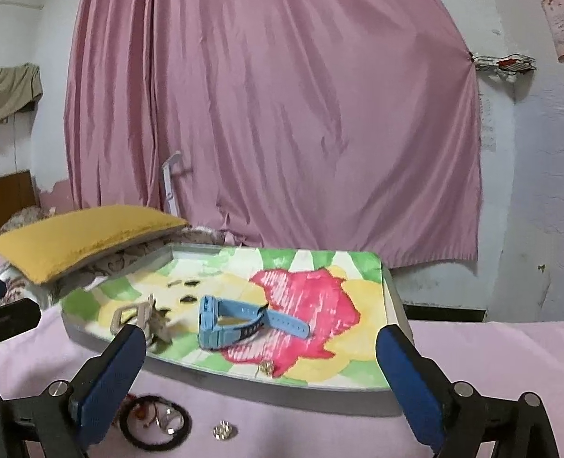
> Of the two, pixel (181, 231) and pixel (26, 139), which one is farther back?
Pixel (26, 139) is more distant.
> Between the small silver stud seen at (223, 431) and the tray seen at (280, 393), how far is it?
Best guess: 5.0 cm.
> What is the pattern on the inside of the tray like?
It has irregular patches of green, white, yellow and pinkish red.
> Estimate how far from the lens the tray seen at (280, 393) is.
Roughly 18.2 cm.
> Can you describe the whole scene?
A grey-rimmed tray with a brightly patterned inside sits on a pale pink surface, with a blue band, a beige item and a few small pieces in it. A dark ring and some small shiny items lie in front of it, between the gripper's fingers, and a yellow cushion is off to the left. Behind everything, a large dusty pink curtain hangs against a pale wall.
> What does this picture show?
It shows a robot gripper's view of a tray with a colourful lining, holding a blue band and other small items, on a pink surface in front of a pink curtain.
